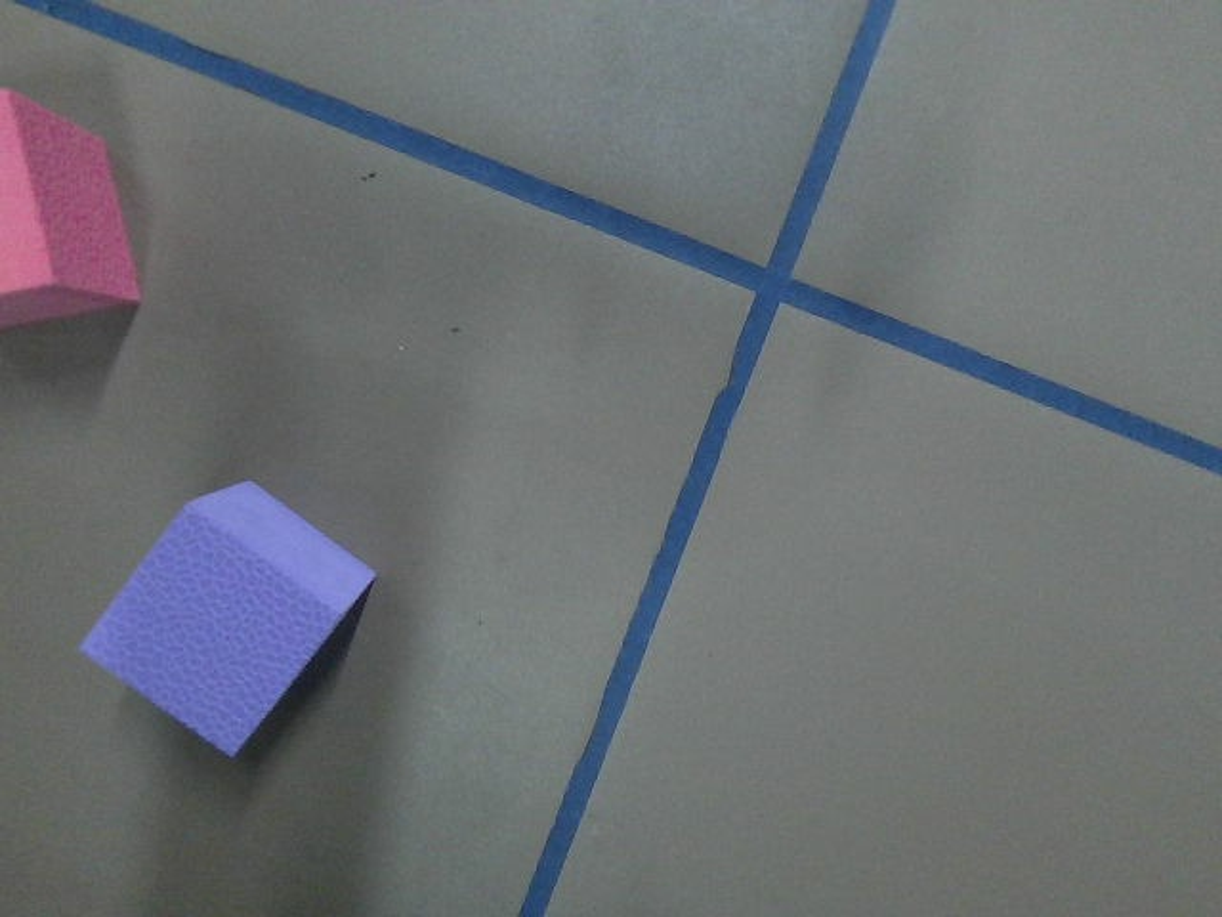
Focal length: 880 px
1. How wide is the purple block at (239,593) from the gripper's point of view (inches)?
2.4 in
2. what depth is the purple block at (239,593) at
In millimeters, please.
282 mm
